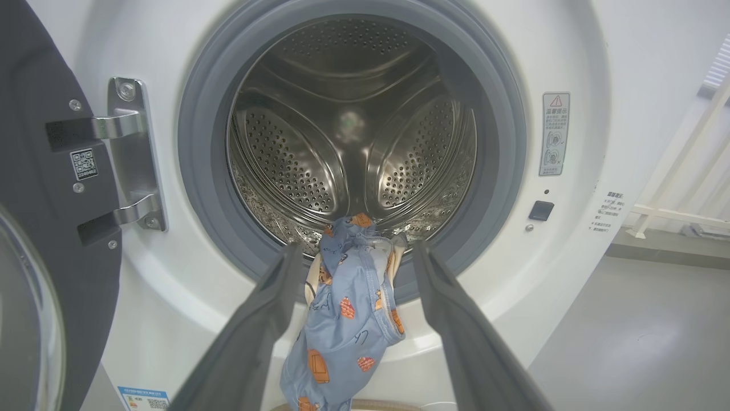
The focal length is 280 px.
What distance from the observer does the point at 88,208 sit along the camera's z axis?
0.188 m

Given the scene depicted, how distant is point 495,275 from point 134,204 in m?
0.372

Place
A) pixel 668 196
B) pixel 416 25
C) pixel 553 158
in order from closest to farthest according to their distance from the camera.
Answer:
pixel 416 25
pixel 553 158
pixel 668 196

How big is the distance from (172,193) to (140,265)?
0.290 feet

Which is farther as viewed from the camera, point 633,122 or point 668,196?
point 668,196

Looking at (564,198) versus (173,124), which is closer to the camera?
(173,124)

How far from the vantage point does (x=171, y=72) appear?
206mm

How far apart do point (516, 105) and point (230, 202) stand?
28.5 cm

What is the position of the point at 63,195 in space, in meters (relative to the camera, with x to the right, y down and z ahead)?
(-0.191, -0.002, 0.167)

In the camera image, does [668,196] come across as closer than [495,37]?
No

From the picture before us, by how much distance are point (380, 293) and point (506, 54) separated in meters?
0.260

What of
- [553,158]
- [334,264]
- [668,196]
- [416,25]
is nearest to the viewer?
[416,25]

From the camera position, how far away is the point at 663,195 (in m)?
1.100

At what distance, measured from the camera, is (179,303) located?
0.290 m

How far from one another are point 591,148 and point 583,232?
91 mm

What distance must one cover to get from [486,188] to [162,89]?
301 millimetres

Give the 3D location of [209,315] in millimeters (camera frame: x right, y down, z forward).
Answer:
(-174, 130, 307)

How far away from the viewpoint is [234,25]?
19.6 centimetres

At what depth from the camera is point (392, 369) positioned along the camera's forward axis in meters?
0.366

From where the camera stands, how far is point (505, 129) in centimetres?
24.8

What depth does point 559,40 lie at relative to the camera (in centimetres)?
21.6

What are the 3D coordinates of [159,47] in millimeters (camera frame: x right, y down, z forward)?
(-151, -111, 197)

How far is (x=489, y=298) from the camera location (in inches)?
13.42
